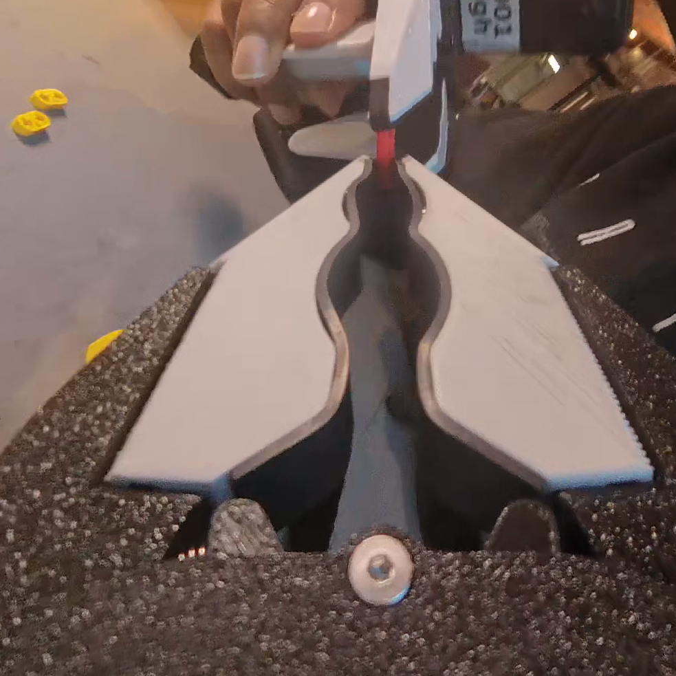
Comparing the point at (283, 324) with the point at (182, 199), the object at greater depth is the point at (182, 199).
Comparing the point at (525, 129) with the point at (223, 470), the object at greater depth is the point at (525, 129).
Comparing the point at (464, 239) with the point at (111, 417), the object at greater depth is the point at (464, 239).
